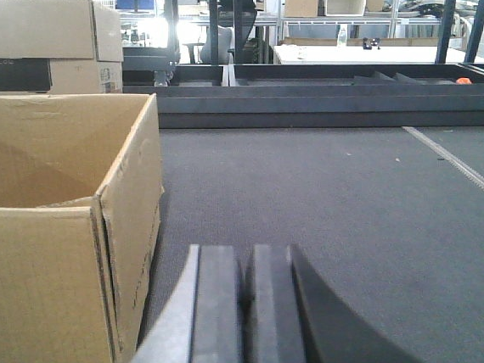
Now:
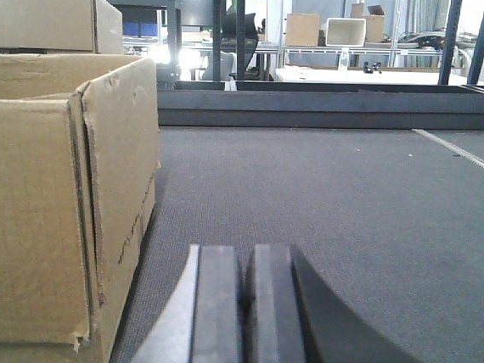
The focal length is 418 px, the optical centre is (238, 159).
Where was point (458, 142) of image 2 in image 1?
[445, 143]
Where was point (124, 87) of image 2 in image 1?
[132, 159]
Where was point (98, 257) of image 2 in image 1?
[118, 316]
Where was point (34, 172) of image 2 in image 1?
[65, 262]
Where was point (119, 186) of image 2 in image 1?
[131, 246]
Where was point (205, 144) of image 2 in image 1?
[205, 150]
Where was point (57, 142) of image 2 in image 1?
[83, 239]
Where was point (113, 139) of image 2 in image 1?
[125, 213]
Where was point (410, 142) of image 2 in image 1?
[399, 144]
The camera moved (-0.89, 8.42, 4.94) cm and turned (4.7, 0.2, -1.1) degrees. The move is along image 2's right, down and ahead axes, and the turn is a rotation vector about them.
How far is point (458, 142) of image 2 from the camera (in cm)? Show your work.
Match in image 1: (445, 143)
Lens distortion: small
With the camera's turn undone = (445, 143) rotated by (-4.7, -0.2, 1.1) degrees = (443, 181)
Shift in y = 181 − 142 = 39 px
Pixels from centre = 181 − 159 = 22 px
Depth = (focal length × move down − pixels from centre × move ahead) / shift = (418 × 8.42 − 22 × 4.94) / 39 = (3519.56 − 108.68) / 39 = 3410.88 / 39 = 87.5 cm
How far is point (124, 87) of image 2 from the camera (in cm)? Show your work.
Match in image 1: (132, 159)
Lens distortion: small
With the camera's turn undone = (132, 159) rotated by (-4.7, -0.2, 1.1) degrees = (130, 191)
Shift in y = 191 − 87 = 104 px
Pixels from centre = 191 − 159 = 32 px
Depth = (focal length × move down − pixels from centre × move ahead) / shift = (418 × 8.42 − 32 × 4.94) / 104 = (3519.56 − 158.08) / 104 = 3361.48 / 104 = 32.3 cm
